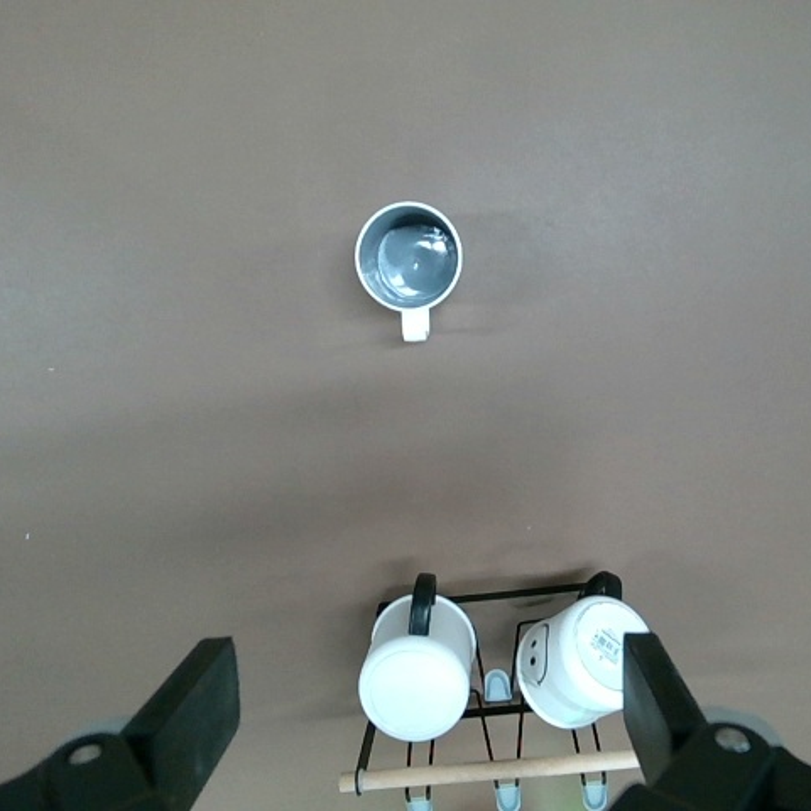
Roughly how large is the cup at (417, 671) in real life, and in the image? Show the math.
Real size: about 10.6 cm
Edge pixels: (399, 739), (439, 596)
Apparent size = sqrt((439 - 399)^2 + (739 - 596)^2) = 148 px
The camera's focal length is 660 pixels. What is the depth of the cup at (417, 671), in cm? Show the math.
Distance = focal length * real size / apparent size = 660 * 10.6 / 148 = 47.3 cm
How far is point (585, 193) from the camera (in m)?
0.582
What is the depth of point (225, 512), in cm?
64.0
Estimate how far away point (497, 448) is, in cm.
62.7
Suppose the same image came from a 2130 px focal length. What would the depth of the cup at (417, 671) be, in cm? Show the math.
Distance = focal length * real size / apparent size = 2130 * 10.6 / 148 = 152.6 cm
